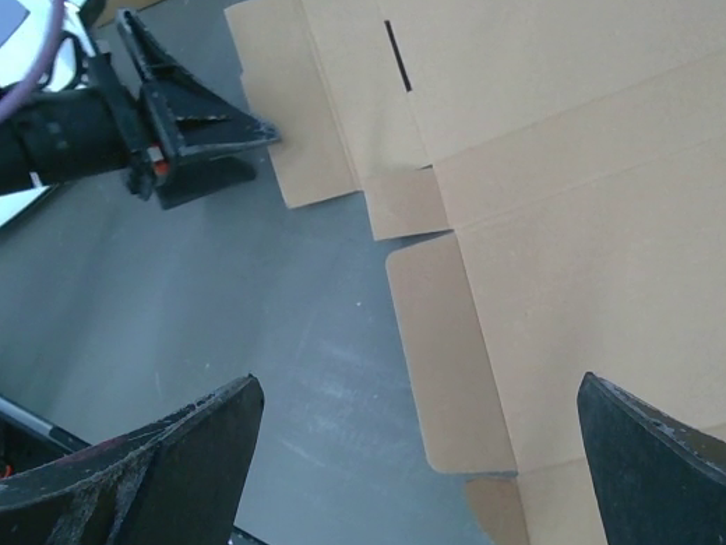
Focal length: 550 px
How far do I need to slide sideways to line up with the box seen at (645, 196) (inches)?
Should be 6.0 inches right.
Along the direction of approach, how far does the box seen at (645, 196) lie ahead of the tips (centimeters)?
It's 22.5 centimeters.
